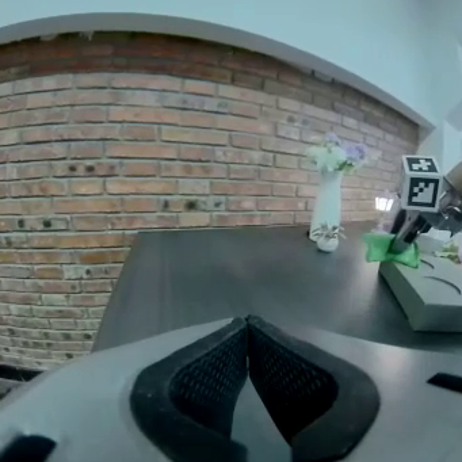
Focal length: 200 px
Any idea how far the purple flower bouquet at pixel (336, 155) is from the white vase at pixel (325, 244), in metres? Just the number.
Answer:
0.266
